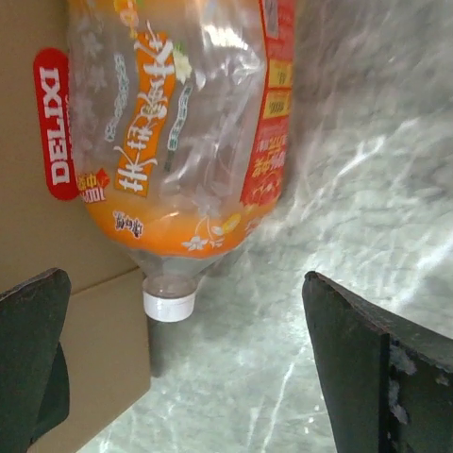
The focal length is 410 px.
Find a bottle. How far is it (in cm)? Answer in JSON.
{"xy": [180, 77], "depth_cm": 17.1}
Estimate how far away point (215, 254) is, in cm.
19.5
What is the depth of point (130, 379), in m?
0.292
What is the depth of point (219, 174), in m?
0.170
